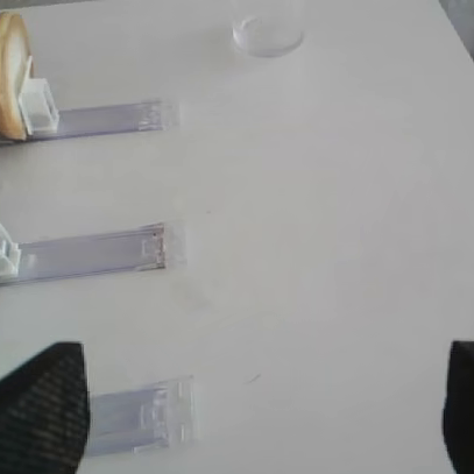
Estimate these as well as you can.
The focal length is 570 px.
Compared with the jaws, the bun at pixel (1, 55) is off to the left.
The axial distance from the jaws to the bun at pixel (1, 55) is 13.0 in.
